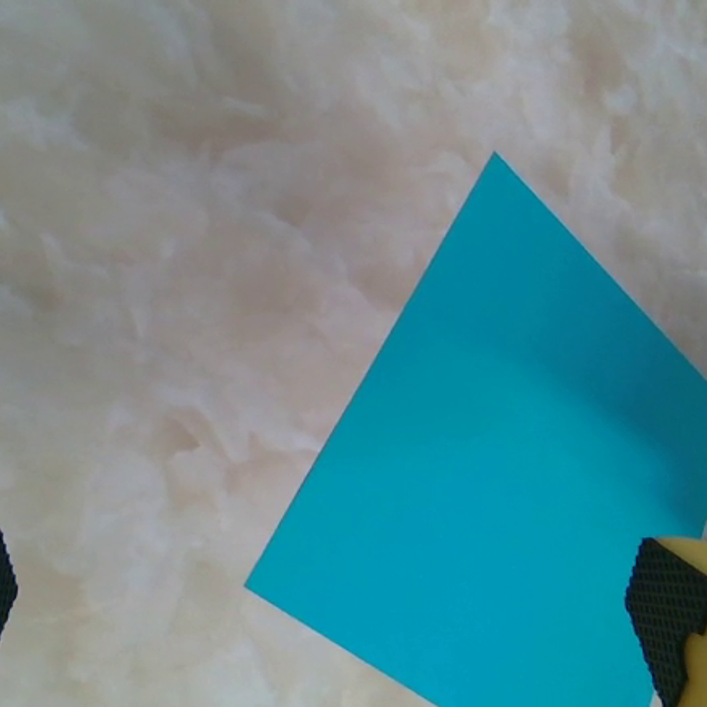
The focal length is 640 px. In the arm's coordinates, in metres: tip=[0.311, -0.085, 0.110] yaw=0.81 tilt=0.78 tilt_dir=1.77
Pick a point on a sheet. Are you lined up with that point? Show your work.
Sheet: at (520, 473)
Going straight down, the gripper lands at: (145, 502)
Gap right in the picture ≈ 0.143 m
Gap up in the picture ≈ 0.005 m
Picture right, in the arm's axes = (cos(yaw), sin(yaw)) = (cos(0.81), sin(0.81)) = (0.689, 0.724)
Picture up, in the arm's axes = (-sin(yaw), cos(yaw)) = (-0.724, 0.689)
Move = gap right · picture right + gap up · picture up = 0.143 · (0.689, 0.724) + 0.005 · (-0.724, 0.689) = (0.095, 0.107) m
Goal = tip + move = (0.311, -0.085) + (0.095, 0.107) = (0.406, 0.022) m
Length of the move = √(0.095² + 0.107²) = 0.143 m
Lined up (within 0.02 m)? 0.143 ≥ 0.02, so no
